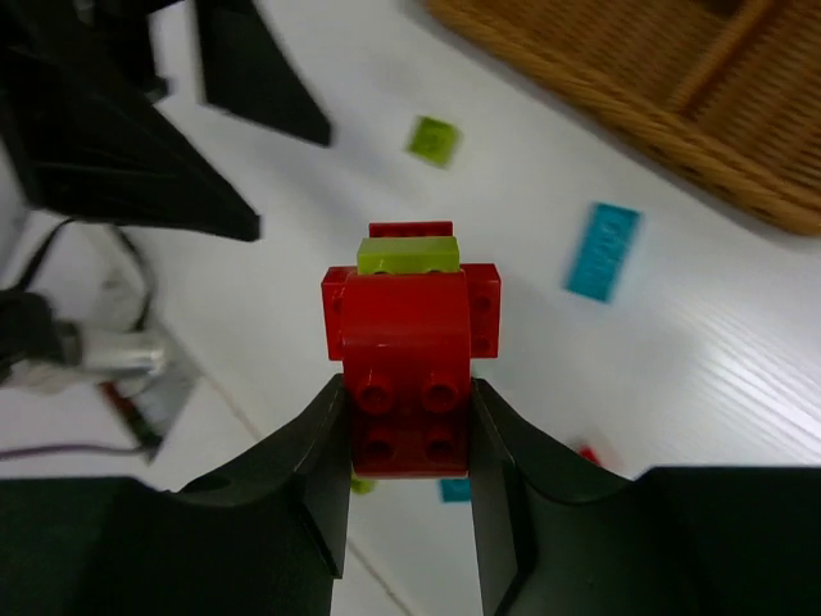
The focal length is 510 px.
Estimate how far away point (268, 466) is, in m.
0.083
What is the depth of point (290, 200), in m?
0.484
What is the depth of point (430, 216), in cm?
41.5
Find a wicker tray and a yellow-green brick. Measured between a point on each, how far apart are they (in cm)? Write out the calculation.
Wicker tray: at (708, 84), depth ≈ 29.6 cm
Yellow-green brick: at (382, 256), depth ≈ 15.2 cm
Difference across the image ≈ 21.8 cm
Depth difference = 29.6 - 15.2 = 14.4 cm
Distance = √(difference across the image² + depth difference²) = √(21.8² + 14.4²) = 26.1 cm
